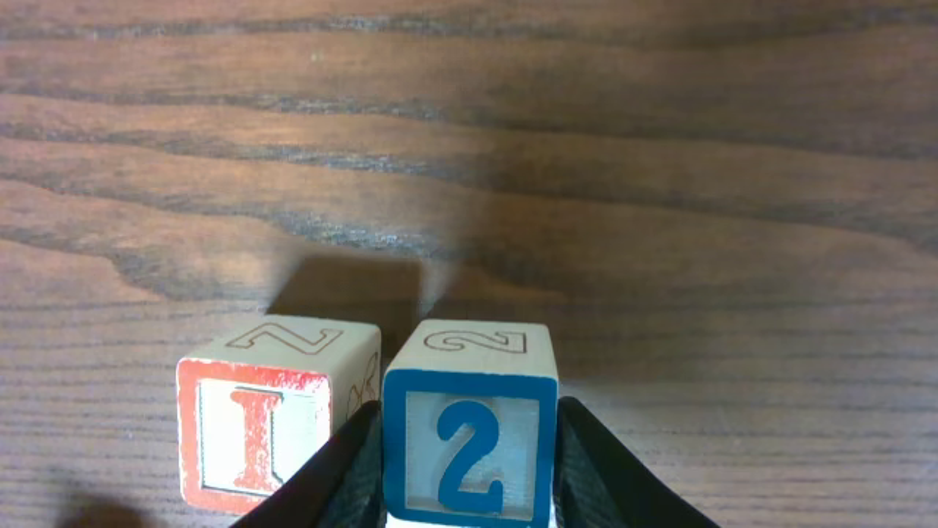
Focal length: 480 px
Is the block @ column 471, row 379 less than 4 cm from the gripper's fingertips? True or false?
true
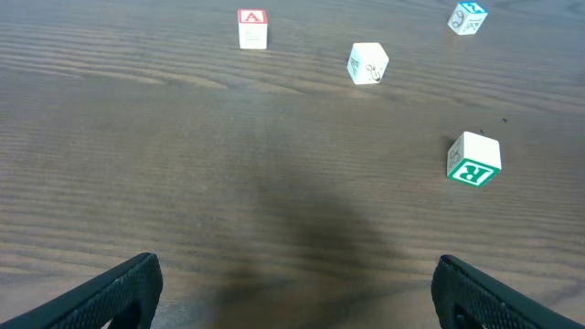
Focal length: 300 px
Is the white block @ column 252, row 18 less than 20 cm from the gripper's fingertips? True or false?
false
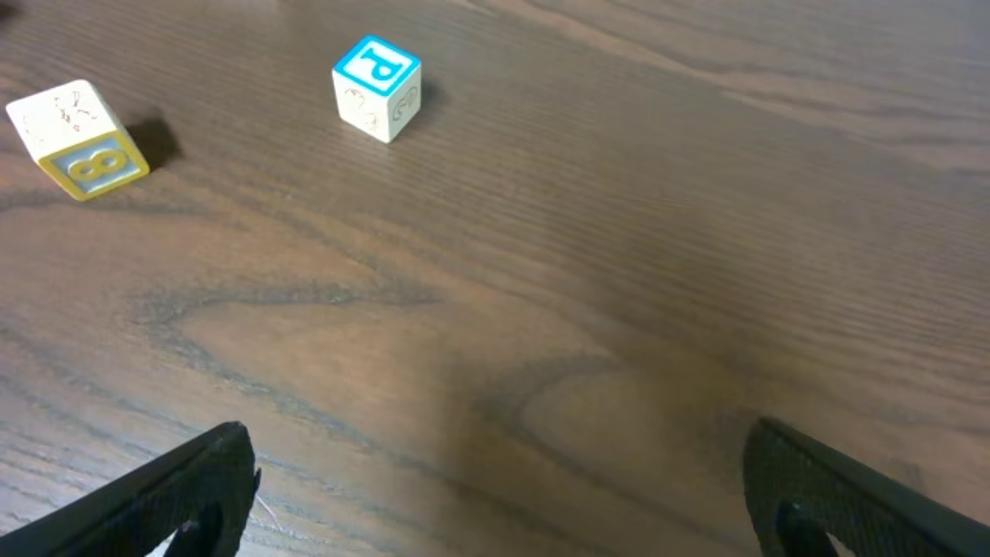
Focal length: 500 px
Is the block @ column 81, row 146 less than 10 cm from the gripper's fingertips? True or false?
false
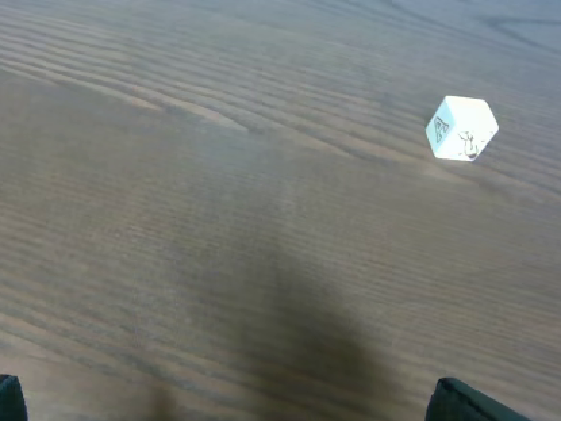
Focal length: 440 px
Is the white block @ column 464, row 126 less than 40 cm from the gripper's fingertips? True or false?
true
